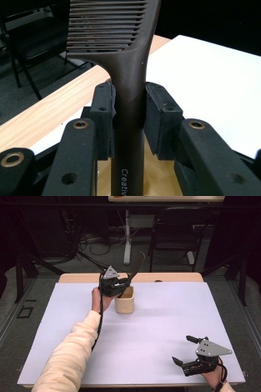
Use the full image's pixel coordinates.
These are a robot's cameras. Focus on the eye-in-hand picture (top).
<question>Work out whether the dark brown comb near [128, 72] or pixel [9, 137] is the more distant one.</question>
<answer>pixel [9, 137]</answer>
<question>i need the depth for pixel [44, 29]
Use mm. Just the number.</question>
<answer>1064</answer>
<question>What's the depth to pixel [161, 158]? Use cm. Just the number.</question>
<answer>9</answer>
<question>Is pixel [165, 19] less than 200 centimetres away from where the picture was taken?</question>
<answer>yep</answer>
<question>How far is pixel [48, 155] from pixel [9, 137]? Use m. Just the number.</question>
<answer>0.28</answer>
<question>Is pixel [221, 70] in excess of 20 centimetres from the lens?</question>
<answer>yep</answer>
